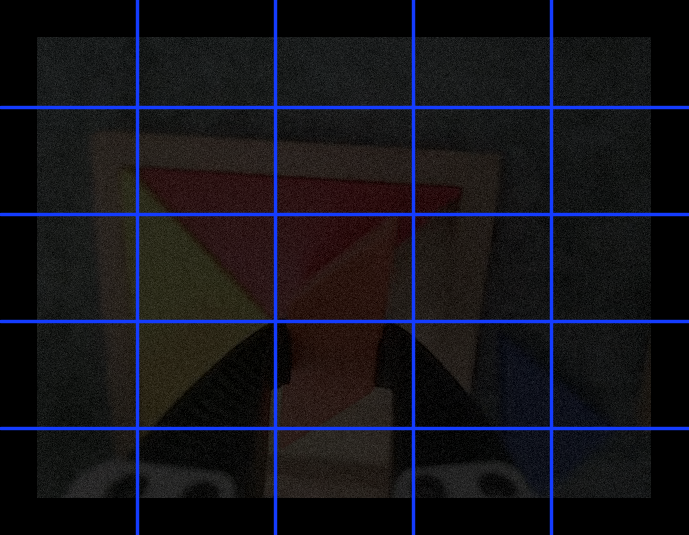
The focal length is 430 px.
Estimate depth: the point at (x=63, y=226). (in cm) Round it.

15 cm

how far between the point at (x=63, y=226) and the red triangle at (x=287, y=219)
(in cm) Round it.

9 cm

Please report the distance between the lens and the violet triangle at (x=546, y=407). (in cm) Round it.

14 cm

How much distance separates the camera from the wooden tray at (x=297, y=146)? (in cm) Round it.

13 cm

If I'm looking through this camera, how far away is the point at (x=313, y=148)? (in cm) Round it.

13 cm

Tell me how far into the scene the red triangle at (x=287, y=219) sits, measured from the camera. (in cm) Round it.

13 cm

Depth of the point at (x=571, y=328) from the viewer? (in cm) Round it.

14 cm

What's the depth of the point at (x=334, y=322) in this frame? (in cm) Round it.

12 cm

